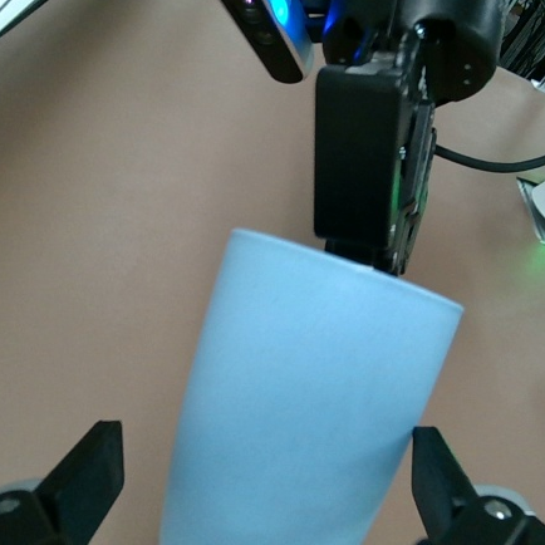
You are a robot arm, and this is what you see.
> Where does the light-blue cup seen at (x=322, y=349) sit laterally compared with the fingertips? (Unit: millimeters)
Best guess: 17 mm right.
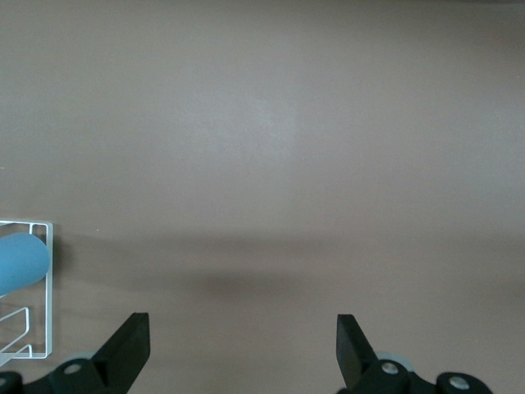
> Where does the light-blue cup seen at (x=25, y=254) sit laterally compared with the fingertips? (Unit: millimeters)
Best guess: 317 mm left.
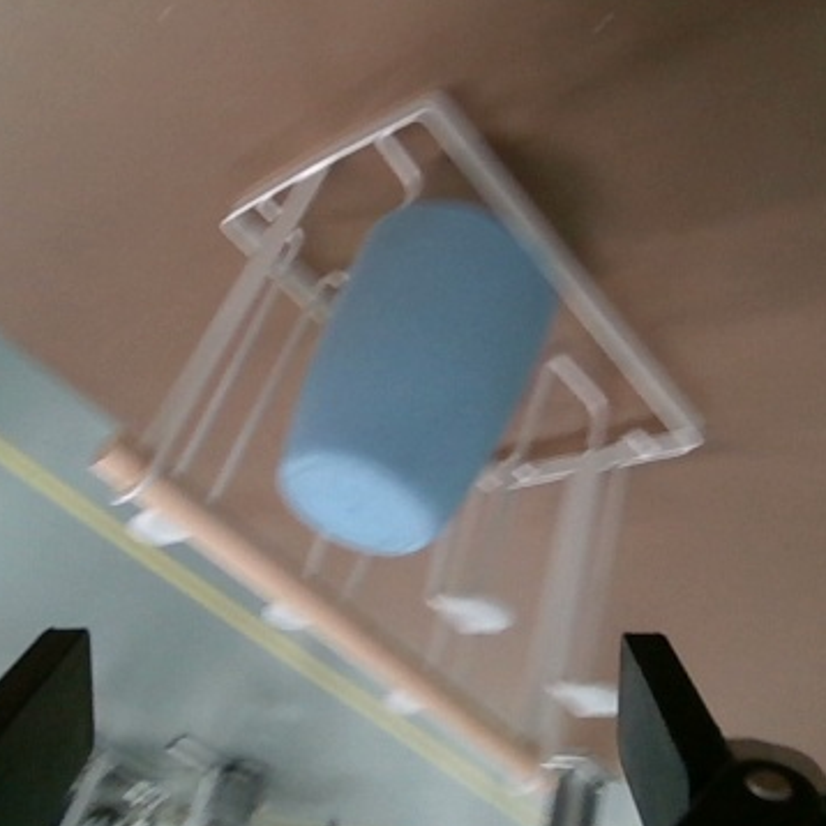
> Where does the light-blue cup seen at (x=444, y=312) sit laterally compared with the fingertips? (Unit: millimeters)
Best guess: 19 mm right.
